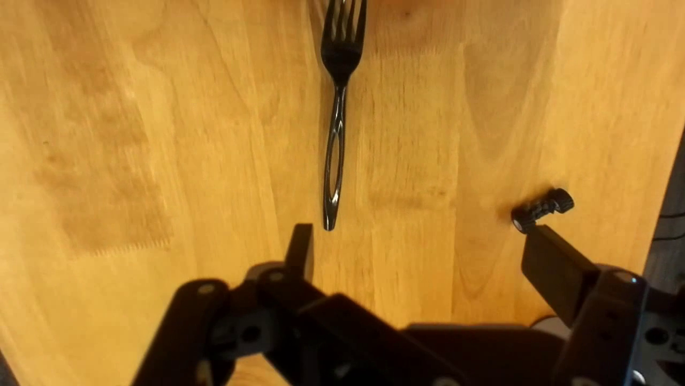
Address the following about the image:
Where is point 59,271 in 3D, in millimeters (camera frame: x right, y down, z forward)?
(-209, 56, 289)

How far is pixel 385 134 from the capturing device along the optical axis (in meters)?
0.30

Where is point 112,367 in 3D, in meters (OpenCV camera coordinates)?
(-0.194, 0.144, 0.329)

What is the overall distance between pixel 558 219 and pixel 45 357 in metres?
0.45

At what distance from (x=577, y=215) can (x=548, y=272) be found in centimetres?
27.1

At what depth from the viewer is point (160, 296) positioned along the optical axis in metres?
0.31

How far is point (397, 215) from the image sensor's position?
1.082 feet

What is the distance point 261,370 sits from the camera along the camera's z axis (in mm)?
363

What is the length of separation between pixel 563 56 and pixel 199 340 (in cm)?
32.9

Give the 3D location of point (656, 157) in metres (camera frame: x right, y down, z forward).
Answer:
(0.289, -0.035, 0.363)

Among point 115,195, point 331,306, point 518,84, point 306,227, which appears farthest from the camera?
point 518,84

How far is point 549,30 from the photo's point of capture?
0.29 meters

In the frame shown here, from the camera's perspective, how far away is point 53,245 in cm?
28.1

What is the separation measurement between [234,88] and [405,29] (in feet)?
0.41

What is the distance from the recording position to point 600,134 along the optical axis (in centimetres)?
34.0

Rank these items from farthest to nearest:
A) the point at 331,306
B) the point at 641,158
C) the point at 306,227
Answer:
the point at 641,158 > the point at 306,227 > the point at 331,306

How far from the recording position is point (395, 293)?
1.183 feet

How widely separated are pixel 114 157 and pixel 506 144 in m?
0.30

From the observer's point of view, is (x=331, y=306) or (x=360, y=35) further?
(x=360, y=35)

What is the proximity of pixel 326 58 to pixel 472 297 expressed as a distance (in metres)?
0.26

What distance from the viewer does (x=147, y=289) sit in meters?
0.31

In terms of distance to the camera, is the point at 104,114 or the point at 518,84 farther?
the point at 518,84

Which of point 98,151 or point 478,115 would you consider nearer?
point 98,151
